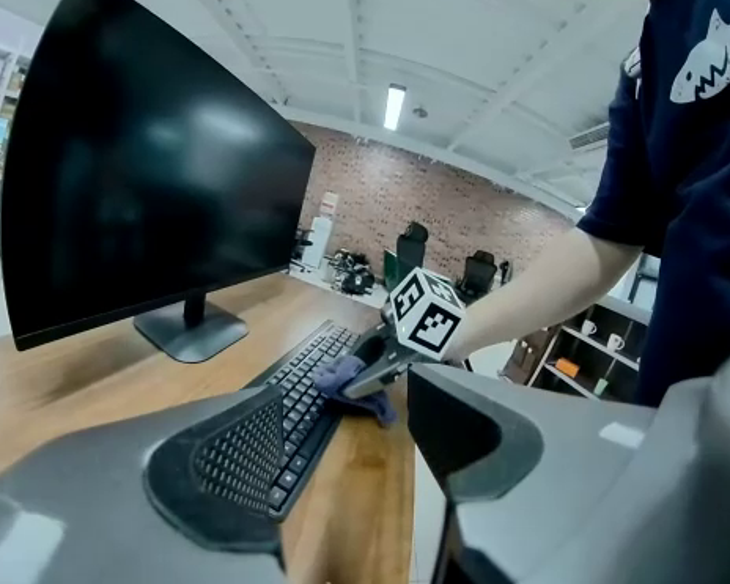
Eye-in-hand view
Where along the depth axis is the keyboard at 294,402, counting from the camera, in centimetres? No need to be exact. 33
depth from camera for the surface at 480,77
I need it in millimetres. 1821
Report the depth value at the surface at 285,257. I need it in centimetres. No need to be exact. 64
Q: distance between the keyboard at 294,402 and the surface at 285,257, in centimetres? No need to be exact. 43
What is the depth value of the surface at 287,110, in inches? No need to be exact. 138
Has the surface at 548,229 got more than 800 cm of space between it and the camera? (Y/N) N
